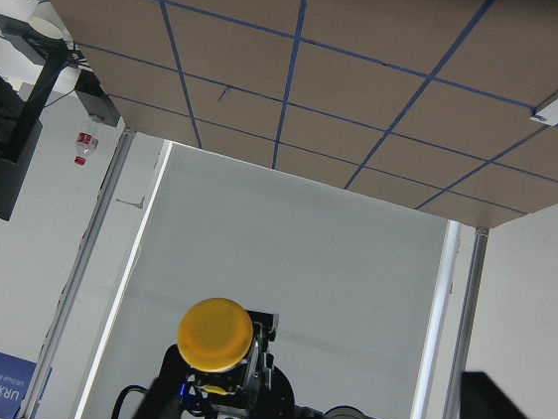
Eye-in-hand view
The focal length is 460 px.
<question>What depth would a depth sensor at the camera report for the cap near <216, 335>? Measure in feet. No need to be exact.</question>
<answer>1 foot</answer>
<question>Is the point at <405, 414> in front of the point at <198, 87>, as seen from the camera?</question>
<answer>no</answer>
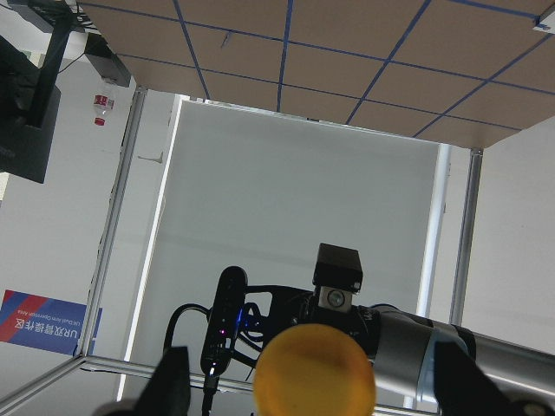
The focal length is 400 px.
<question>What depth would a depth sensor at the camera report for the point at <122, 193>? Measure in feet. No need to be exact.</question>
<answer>4 feet</answer>
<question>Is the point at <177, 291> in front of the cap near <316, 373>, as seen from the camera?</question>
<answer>no</answer>
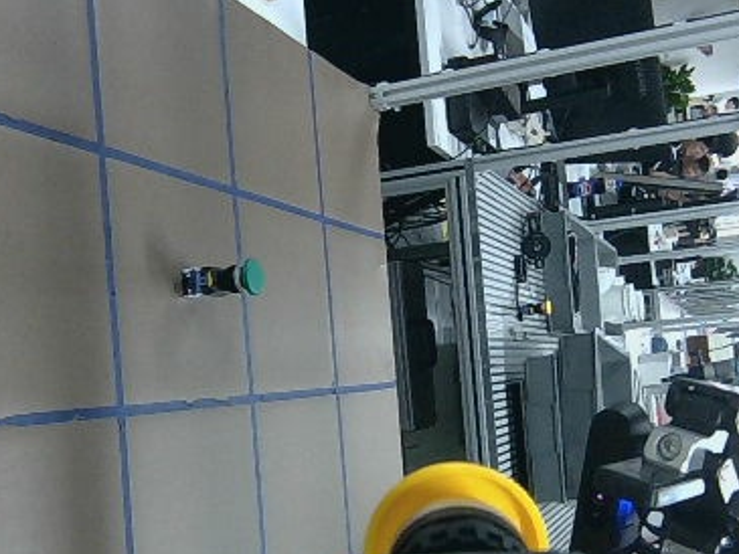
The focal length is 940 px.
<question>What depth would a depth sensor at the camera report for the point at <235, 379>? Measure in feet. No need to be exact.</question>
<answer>3 feet</answer>
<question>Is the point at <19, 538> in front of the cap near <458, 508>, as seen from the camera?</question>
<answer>no</answer>
